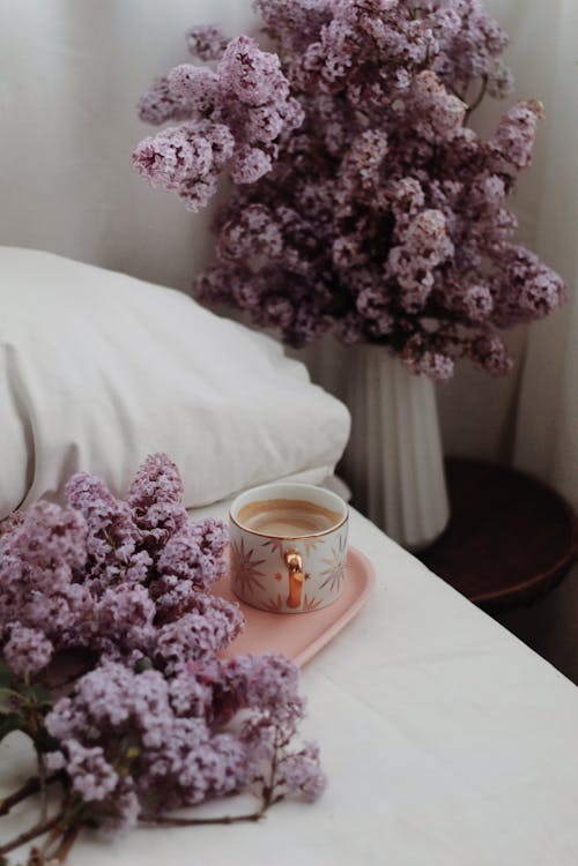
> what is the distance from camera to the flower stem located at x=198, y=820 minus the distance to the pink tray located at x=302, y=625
-16.7 cm
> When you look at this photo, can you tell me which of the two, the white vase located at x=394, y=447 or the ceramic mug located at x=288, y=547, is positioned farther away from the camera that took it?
The white vase
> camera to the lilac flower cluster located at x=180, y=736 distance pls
86.3 cm
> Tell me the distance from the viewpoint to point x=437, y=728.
94.4 cm
